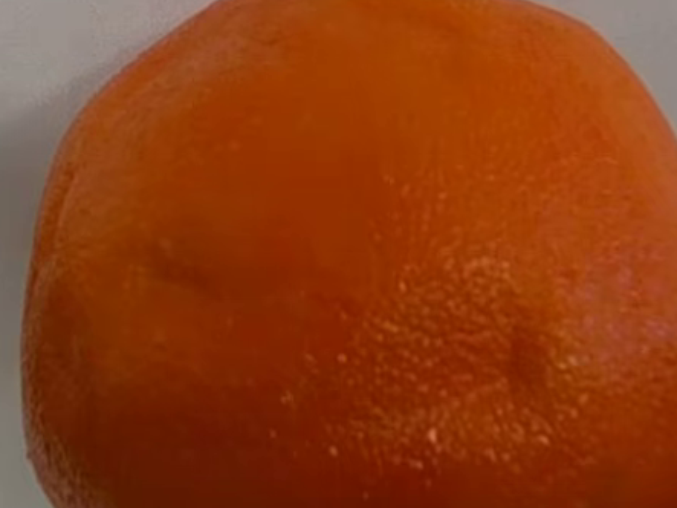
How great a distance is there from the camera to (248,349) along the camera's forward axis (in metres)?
0.078

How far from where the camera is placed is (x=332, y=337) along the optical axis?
0.078 m

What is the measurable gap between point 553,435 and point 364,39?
0.035 m

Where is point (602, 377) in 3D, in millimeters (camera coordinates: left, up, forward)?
(-20, -10, 81)

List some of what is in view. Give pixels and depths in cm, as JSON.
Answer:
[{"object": "orange", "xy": [384, 337], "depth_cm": 7.8}]

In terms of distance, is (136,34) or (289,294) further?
(136,34)

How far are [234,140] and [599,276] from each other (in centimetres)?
3.1

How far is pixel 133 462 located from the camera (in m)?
0.082

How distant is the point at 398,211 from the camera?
0.079 metres

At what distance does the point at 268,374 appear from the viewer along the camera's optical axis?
0.078 m

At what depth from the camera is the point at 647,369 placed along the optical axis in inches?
3.27

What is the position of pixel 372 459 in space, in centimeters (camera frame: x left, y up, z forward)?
(-0.2, -1.6, 7.8)

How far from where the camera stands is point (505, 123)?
83 millimetres

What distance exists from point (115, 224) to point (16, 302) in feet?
0.257

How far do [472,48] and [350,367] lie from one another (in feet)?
0.095

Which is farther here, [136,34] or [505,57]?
[136,34]

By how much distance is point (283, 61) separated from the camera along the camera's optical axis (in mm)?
82

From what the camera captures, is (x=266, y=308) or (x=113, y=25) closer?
(x=266, y=308)
